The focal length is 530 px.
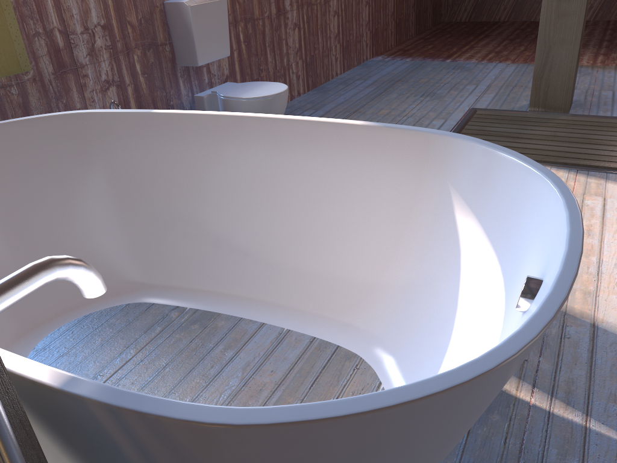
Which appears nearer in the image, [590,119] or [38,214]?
[38,214]

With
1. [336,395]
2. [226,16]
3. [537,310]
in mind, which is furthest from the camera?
[226,16]

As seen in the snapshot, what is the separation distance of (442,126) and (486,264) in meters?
2.41

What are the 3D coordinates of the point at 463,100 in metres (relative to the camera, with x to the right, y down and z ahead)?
(1.19, -1.00, 4.09)

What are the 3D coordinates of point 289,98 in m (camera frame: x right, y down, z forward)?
(-0.16, -1.09, 4.40)

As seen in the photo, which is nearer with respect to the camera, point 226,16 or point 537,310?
point 537,310

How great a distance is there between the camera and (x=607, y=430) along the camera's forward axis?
1353 mm

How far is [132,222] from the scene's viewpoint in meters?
2.03

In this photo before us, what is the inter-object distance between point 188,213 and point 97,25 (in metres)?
1.35

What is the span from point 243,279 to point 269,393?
49 centimetres

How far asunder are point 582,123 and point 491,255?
8.39 feet

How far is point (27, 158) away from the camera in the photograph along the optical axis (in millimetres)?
1941

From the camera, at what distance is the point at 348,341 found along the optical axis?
1710 mm

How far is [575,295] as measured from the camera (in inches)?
72.9

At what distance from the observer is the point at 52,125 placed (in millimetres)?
1954

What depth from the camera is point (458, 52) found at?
5716 mm

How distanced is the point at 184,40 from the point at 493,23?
561 centimetres

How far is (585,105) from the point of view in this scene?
12.4 feet

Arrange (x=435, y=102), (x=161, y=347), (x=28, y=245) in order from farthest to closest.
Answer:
(x=435, y=102), (x=28, y=245), (x=161, y=347)

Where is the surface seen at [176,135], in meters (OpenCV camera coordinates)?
(-0.46, -0.34, 1.88)

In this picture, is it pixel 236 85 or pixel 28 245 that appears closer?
pixel 28 245

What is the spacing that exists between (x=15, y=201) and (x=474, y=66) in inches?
172

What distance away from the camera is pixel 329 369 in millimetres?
1616
